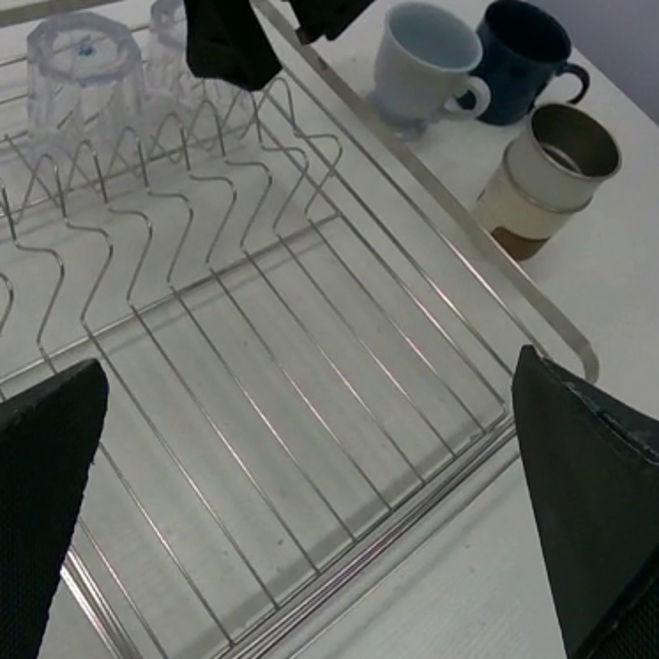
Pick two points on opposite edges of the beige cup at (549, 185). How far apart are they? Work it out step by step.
Real span ~ 7.3 cm
Endpoints: (507, 147), (578, 211)
Apparent span = sqrt((578 - 507)**2 + (211 - 147)**2) = 96 px
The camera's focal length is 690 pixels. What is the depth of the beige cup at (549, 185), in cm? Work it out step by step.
Distance from the camera = focal length * real span / apparent span = 690 * 7.3 / 96 = 52.5 cm
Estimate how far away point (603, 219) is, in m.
0.654
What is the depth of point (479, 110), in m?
0.583
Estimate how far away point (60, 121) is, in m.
0.433
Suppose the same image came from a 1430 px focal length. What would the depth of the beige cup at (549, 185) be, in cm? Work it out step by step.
Distance from the camera = focal length * real span / apparent span = 1430 * 7.3 / 96 = 108.7 cm
